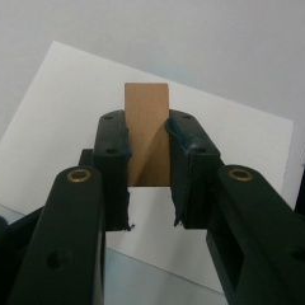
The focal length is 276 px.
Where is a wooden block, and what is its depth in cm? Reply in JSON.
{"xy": [147, 134], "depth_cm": 10.4}
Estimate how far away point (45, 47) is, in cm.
16.6
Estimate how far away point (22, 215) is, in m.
0.139
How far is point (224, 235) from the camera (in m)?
0.079
